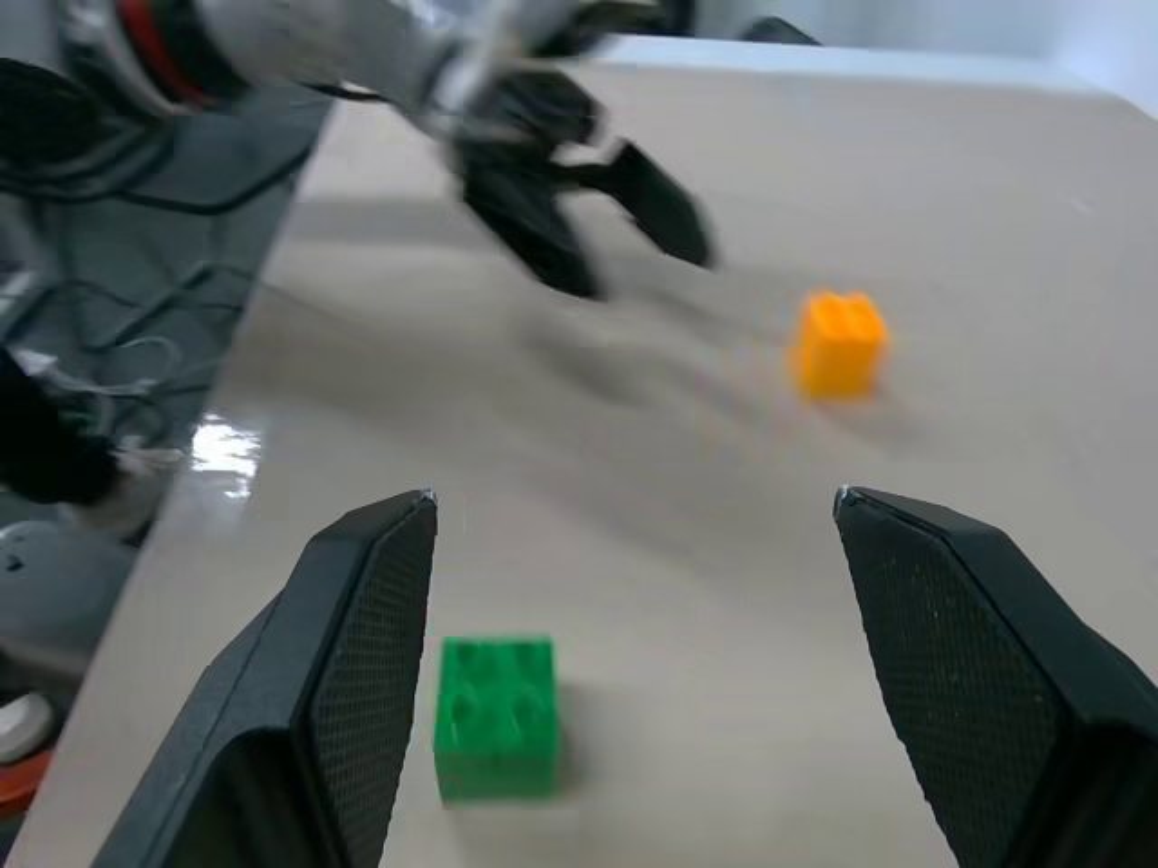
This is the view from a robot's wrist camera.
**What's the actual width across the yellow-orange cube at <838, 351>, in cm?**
The yellow-orange cube at <838, 351> has a width of 4 cm.

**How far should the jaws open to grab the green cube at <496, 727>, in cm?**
To fit around the green cube at <496, 727>, the fingers should spread 3 cm.

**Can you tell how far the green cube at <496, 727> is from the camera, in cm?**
The distance between the lens and the green cube at <496, 727> is 17 cm.

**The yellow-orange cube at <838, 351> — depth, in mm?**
In camera coordinates, the yellow-orange cube at <838, 351> has a depth of 320 mm.

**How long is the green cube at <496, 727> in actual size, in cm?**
At full length, the green cube at <496, 727> measures close to 4 cm.

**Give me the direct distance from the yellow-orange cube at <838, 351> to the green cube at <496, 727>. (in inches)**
The yellow-orange cube at <838, 351> and the green cube at <496, 727> are 9 in apart.

